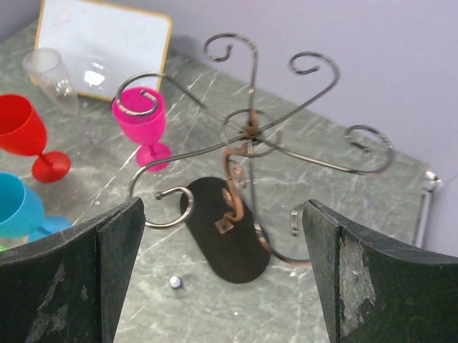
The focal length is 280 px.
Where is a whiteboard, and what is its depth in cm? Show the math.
Pixel: (107, 42)
Edges: (36, 37), (164, 63)
Span in pixels = √((164 - 36)² + (63 - 37)²) = 131 px
Actual span ≈ 29.9 cm
Distance from the camera = focal length × actual span / span in pixels = 280 × 29.9 / 131 = 63.9 cm
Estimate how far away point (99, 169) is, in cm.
58.3
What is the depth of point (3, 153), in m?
0.583
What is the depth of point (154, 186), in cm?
57.6
